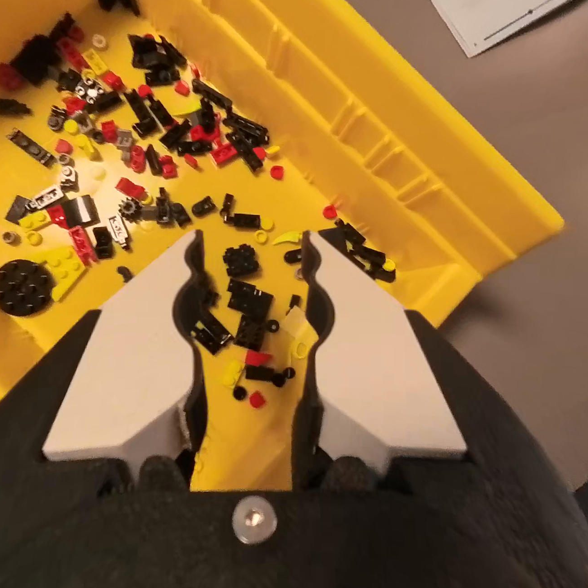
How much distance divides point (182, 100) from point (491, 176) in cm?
17.9

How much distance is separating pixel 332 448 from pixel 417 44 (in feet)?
0.923

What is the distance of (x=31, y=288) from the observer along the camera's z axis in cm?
18.9

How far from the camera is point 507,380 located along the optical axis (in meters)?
0.251

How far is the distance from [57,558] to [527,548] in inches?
2.50

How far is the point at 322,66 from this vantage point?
0.155m

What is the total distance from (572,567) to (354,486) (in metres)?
0.029

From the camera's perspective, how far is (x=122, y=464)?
6.1 centimetres

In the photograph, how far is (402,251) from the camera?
0.720 ft

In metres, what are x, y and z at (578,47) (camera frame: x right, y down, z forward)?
(0.204, -0.181, 0.277)

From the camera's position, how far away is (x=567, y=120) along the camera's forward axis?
10.68 inches

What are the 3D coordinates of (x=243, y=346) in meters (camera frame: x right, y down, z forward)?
(-0.031, 0.030, 0.212)

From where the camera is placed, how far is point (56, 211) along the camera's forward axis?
19.5cm

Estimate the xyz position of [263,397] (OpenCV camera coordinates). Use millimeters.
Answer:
(-20, 60, 217)

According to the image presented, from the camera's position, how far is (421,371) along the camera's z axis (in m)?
0.082

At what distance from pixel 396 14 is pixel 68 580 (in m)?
0.325

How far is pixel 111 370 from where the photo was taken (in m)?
0.074
